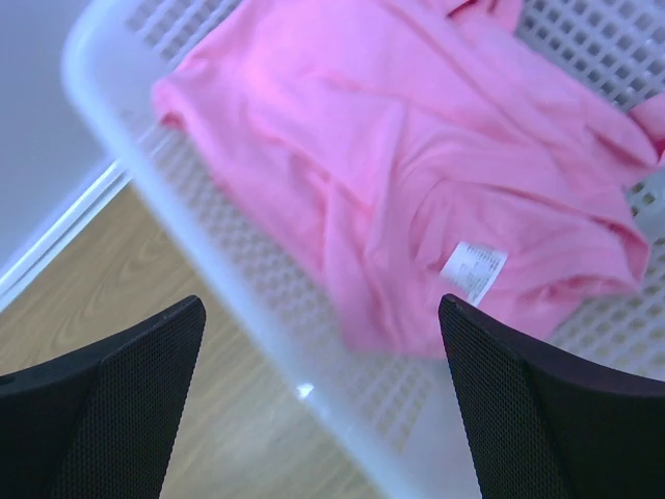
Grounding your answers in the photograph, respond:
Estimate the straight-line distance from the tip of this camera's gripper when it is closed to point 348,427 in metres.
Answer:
0.07

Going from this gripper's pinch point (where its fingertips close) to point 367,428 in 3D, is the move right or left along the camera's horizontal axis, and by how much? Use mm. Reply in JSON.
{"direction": "right", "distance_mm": 21}

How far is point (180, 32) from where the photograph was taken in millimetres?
265

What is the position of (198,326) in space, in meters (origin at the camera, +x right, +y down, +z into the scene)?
(-0.050, 0.027, 0.148)

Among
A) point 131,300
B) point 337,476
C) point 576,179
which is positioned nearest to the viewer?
point 576,179

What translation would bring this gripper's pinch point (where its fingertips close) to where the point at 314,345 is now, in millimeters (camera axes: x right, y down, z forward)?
(-5, 29, 61)

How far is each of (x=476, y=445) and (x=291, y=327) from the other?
0.369ft

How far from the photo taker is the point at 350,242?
247mm

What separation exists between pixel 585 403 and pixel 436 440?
0.17m

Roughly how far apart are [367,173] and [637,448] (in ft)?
0.70

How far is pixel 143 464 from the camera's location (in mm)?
106

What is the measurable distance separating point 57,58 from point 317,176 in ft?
0.59

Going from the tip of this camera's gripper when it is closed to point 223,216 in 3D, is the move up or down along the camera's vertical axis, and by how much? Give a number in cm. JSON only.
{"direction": "up", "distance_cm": 4.0}

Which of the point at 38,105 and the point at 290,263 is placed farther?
the point at 38,105

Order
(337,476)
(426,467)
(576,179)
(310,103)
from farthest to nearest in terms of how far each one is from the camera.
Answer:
(337,476), (310,103), (576,179), (426,467)

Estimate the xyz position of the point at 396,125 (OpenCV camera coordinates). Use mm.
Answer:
(38, -79, 256)

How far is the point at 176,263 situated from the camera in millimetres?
332

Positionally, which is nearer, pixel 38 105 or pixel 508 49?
pixel 508 49

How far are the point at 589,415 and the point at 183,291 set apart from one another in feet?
1.02

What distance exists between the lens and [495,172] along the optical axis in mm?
244

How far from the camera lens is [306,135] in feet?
0.86

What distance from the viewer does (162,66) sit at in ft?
0.88

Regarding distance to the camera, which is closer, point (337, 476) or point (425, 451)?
point (425, 451)

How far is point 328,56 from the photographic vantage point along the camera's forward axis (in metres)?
0.26

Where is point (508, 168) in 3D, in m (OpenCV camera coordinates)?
(0.103, -0.049, 0.241)

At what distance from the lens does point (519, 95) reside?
0.24 metres

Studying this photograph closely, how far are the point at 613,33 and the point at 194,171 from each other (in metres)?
0.25
